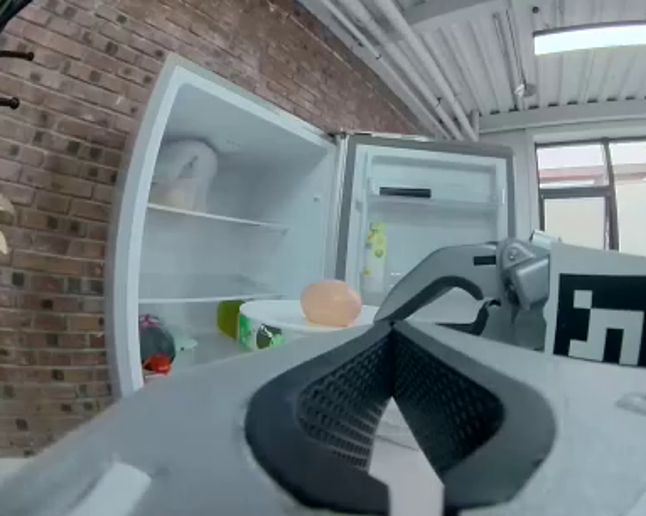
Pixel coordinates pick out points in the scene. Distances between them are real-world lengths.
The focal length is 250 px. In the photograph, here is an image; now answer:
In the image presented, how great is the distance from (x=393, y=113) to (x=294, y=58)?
1.154 metres

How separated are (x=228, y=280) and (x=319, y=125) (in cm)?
101.1

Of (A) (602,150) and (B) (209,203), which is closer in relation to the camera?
(B) (209,203)

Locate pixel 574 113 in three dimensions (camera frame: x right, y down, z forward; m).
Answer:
(2.805, -1.564, 1.649)

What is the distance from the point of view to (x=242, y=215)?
960mm

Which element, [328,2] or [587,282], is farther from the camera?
[328,2]

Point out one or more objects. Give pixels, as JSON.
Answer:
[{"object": "plate", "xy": [267, 317]}]

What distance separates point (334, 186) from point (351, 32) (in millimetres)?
1450

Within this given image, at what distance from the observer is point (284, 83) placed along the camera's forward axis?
1181 mm

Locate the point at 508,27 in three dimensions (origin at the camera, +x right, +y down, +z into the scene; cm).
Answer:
(134.4, -177.8, 109.3)

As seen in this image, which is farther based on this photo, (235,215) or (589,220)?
(589,220)

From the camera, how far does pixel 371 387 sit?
10.3cm

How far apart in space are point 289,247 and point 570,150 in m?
3.547

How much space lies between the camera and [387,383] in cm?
11.0

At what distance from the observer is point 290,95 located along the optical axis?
4.012ft

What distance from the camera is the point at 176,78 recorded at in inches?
15.24

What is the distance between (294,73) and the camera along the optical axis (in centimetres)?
120.5

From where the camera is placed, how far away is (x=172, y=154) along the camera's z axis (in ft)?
2.098
